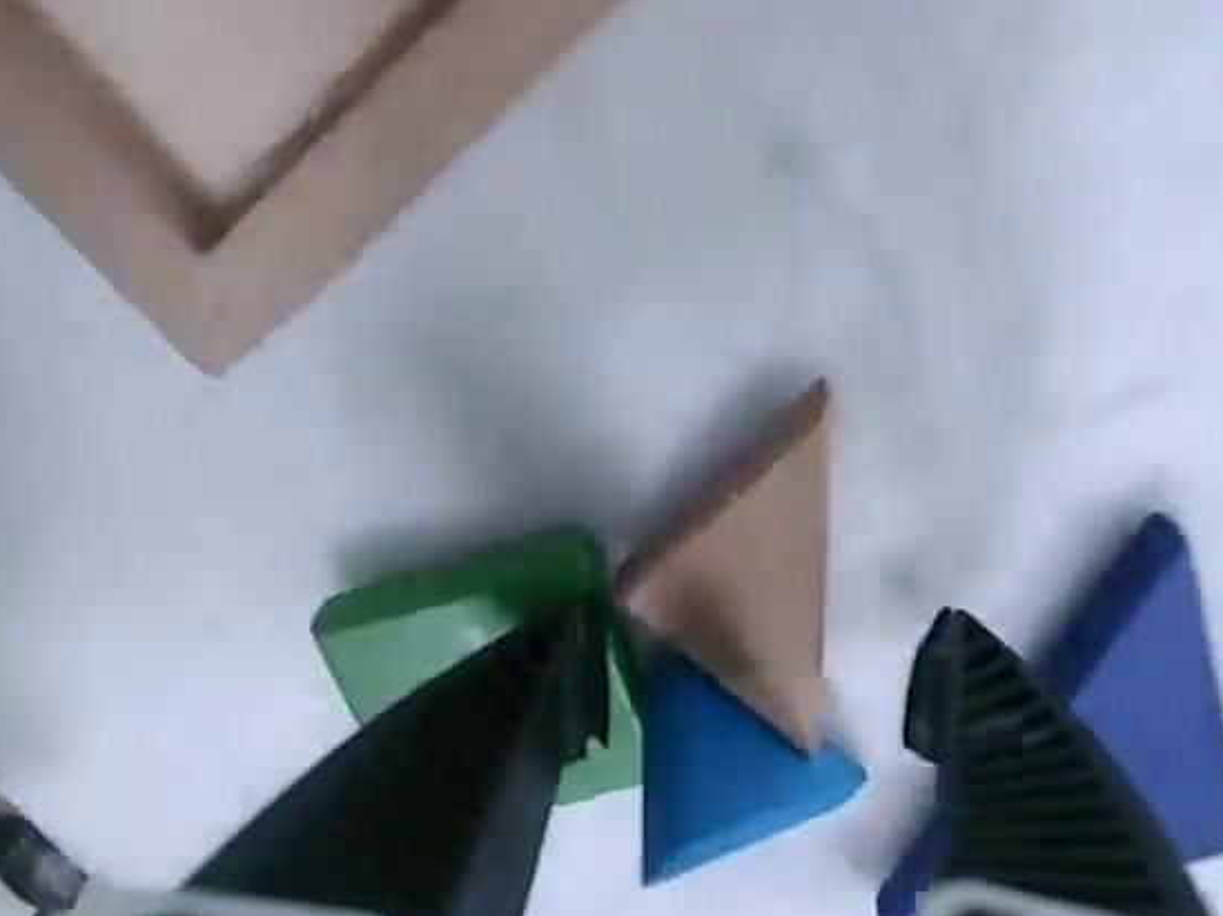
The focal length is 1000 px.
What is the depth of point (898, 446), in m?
0.116
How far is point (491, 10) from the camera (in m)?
0.091
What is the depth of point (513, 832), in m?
0.096
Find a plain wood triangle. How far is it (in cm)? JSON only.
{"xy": [765, 564], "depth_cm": 11.4}
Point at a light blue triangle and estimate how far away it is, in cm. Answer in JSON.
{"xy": [720, 772], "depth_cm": 11.8}
